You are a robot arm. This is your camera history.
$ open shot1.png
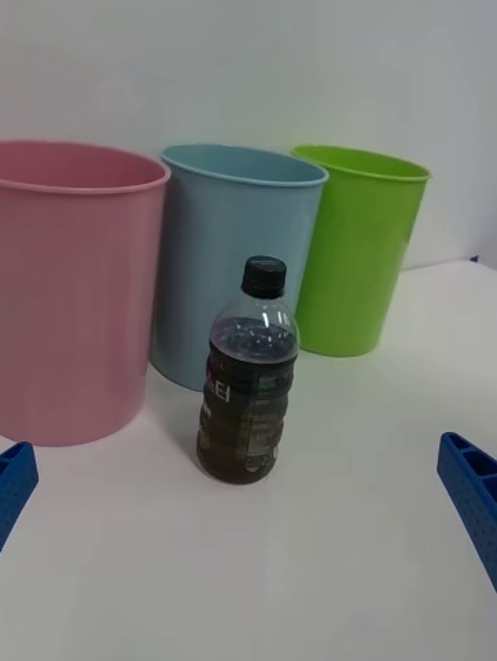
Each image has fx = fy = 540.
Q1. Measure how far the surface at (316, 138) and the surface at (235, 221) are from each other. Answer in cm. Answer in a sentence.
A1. The surface at (235, 221) lies at a distance from the surface at (316, 138) of about 26.7 centimetres.

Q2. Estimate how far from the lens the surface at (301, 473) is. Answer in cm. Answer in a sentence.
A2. From the viewpoint of this photo, the surface at (301, 473) is 46.8 centimetres away.

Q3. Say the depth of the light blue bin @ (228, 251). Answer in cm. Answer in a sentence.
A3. The camera is separated from the light blue bin @ (228, 251) by 48.2 centimetres.

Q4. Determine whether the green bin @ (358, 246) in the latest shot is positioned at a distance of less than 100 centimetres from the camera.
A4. yes

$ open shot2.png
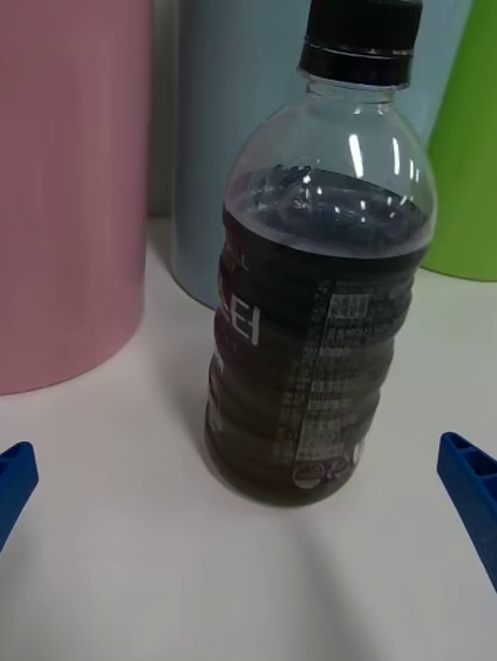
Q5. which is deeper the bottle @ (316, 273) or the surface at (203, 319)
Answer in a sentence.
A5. In this photo, of the bottle @ (316, 273) and the surface at (203, 319), the more distant one is the surface at (203, 319).

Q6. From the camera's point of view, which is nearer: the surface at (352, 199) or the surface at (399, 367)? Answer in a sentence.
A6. From the camera's viewpoint, the closer of the surface at (352, 199) and the surface at (399, 367) is the surface at (352, 199).

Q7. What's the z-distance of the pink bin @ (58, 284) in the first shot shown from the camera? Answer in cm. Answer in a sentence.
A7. The distance from the camera to the pink bin @ (58, 284) in the first shot shown comes out to 38.8 centimetres.

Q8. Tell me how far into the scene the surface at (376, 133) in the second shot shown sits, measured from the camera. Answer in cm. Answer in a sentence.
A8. The picture puts the surface at (376, 133) in the second shot shown at a depth of 14.9 centimetres.

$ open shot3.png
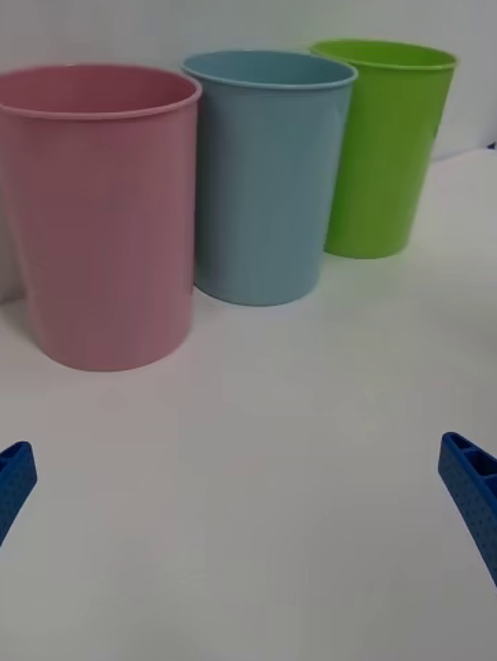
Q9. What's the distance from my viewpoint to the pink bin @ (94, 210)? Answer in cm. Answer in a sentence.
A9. The range from the camera to the pink bin @ (94, 210) is 38.1 centimetres.

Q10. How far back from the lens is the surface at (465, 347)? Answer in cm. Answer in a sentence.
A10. From the viewpoint of this photo, the surface at (465, 347) is 52.2 centimetres away.

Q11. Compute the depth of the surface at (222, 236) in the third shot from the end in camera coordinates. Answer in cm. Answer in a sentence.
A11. The distance from the camera to the surface at (222, 236) in the third shot from the end comes out to 47.6 centimetres.

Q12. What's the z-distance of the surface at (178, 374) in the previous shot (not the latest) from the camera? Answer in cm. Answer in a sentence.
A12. The picture puts the surface at (178, 374) in the previous shot (not the latest) at a depth of 28.6 centimetres.

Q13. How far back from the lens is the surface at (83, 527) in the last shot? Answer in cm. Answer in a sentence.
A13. The depth of the surface at (83, 527) in the last shot is 35.3 centimetres.

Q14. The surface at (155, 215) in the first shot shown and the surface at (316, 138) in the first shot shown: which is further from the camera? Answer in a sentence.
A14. Between the surface at (155, 215) in the first shot shown and the surface at (316, 138) in the first shot shown, the one lying at greater depth is the surface at (316, 138) in the first shot shown.

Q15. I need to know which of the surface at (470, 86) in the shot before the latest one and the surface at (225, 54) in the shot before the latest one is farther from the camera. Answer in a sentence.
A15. As for the surface at (470, 86) in the shot before the latest one and the surface at (225, 54) in the shot before the latest one, the farther away is the surface at (470, 86) in the shot before the latest one.

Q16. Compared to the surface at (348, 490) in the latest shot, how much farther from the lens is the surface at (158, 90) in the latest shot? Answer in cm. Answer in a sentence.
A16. The distance from the camera to the surface at (158, 90) in the latest shot exceeds that to the surface at (348, 490) in the latest shot by 7.2 centimetres.

